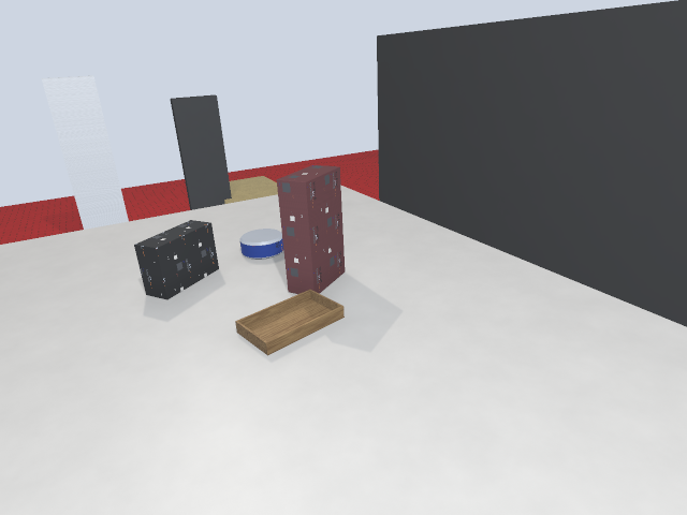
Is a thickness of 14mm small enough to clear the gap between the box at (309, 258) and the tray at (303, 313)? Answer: No
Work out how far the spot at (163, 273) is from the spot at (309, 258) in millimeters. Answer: 236
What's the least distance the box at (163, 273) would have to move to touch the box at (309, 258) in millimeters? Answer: 170
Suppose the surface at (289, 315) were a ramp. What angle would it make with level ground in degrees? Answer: 1
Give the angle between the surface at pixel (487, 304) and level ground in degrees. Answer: 0
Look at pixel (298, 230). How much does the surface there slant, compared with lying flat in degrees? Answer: 90
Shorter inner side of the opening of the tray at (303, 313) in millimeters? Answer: 72
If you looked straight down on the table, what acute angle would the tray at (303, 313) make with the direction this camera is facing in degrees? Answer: 49
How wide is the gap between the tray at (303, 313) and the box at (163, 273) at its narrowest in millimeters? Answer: 172
